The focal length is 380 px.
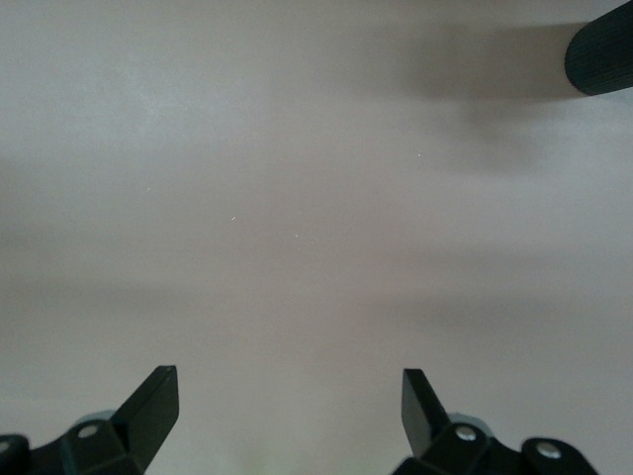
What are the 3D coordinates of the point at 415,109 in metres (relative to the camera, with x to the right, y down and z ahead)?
(0.136, -0.183, 0.537)

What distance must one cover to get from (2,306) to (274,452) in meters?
0.50

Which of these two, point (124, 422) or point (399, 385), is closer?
point (124, 422)

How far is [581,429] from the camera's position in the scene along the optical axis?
2.093 feet

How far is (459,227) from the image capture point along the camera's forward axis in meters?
0.57

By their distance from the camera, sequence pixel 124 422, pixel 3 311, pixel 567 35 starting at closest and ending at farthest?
pixel 124 422
pixel 567 35
pixel 3 311

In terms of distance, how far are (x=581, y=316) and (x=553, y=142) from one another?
0.910ft

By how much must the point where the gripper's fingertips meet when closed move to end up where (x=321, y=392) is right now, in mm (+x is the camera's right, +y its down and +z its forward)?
(16, 192, 464)

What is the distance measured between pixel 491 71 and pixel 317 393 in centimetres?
55.2

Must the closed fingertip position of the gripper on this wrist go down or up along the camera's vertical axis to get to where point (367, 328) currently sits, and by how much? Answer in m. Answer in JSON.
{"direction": "down", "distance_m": 0.081}

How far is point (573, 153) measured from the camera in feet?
1.80

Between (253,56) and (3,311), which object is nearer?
(253,56)

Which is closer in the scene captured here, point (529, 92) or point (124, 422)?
point (124, 422)

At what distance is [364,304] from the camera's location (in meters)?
0.60

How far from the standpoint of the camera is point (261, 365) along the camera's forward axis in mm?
619

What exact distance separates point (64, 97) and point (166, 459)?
1.981 feet

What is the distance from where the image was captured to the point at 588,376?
619mm

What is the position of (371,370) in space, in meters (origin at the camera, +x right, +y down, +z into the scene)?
(0.085, 0.213, 0.619)

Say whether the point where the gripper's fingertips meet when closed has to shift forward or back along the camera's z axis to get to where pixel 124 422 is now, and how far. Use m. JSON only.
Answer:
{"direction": "back", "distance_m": 0.050}

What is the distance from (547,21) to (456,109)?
162 mm

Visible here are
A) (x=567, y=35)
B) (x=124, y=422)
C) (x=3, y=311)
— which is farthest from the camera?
(x=3, y=311)

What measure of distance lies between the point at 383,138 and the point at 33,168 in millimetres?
515

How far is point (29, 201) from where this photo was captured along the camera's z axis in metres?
0.57

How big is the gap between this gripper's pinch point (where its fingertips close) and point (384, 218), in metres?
0.43

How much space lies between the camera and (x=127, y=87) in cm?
53.5

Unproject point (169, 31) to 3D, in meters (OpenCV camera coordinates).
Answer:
(-0.204, -0.285, 0.519)

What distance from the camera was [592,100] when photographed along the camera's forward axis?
0.53 meters
